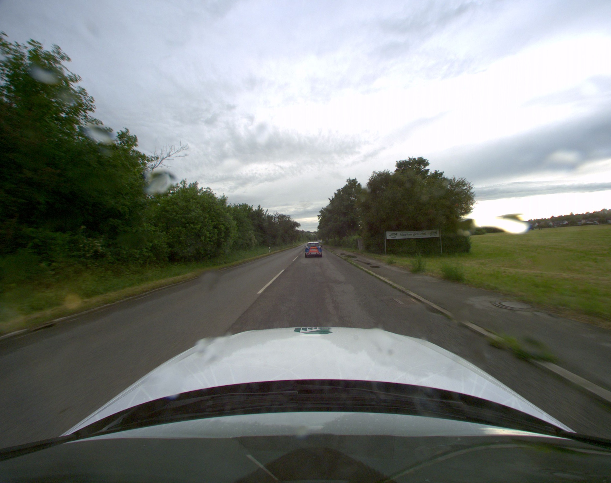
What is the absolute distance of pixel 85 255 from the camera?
10.0m

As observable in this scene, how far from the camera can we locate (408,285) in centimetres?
744

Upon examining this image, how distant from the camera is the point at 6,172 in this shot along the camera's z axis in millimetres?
7418

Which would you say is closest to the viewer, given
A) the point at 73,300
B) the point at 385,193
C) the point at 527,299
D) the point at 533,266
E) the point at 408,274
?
the point at 527,299

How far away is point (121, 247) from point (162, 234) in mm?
2534

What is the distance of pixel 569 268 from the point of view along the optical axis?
10223mm

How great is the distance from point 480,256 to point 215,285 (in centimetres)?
1998

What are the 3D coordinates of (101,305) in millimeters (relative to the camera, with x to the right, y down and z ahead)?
(-5922, 1821, 6499)

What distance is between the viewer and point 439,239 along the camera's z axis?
2098 cm

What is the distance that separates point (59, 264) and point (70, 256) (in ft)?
1.50

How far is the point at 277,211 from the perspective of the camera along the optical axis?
49056 mm

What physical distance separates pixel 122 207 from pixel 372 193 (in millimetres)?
18377

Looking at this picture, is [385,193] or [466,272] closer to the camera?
[466,272]

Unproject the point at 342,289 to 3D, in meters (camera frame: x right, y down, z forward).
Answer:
(1.08, 1.58, 7.47)

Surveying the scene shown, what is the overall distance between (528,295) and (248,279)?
944 cm

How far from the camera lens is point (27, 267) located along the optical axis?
685 centimetres

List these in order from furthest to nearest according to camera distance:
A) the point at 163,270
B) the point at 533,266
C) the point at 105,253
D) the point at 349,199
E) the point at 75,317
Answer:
1. the point at 349,199
2. the point at 163,270
3. the point at 533,266
4. the point at 105,253
5. the point at 75,317

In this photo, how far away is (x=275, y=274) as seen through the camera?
36.9 feet

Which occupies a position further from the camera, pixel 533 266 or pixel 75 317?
pixel 533 266

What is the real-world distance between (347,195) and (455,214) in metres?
28.8

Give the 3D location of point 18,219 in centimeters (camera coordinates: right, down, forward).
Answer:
(-1082, -75, 850)

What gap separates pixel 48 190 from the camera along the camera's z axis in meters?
9.97

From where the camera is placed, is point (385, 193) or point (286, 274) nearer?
point (286, 274)
